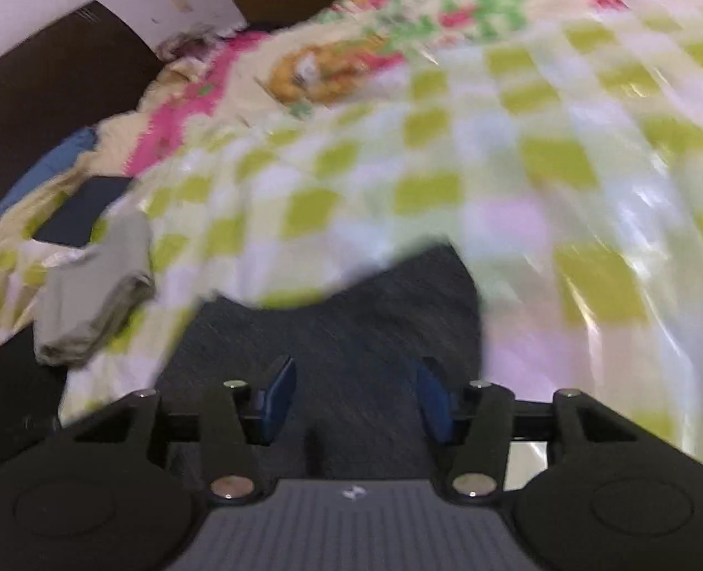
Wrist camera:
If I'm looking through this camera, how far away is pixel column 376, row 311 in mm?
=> 212 mm
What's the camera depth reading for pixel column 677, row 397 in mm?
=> 151 mm
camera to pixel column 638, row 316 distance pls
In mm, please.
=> 188 mm
